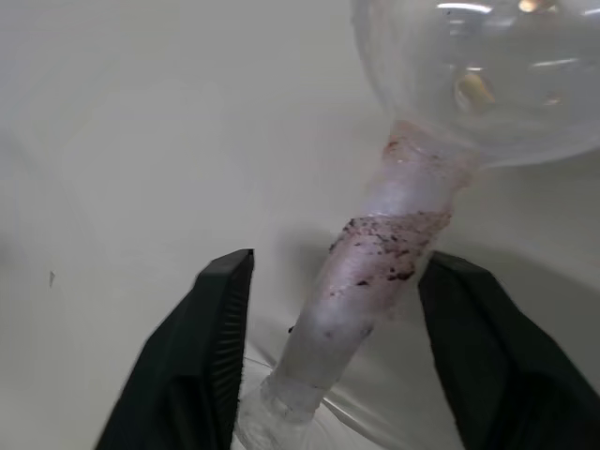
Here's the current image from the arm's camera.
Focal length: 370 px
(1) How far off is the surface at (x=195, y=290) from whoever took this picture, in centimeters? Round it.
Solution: 7 cm
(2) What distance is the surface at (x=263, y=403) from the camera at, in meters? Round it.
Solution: 0.10 m
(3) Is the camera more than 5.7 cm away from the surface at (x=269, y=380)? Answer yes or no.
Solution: yes
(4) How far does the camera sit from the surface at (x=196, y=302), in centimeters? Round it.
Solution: 7 cm
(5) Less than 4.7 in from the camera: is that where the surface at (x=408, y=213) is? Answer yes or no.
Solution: yes
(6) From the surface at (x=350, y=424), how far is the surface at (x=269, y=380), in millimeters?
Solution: 43 mm
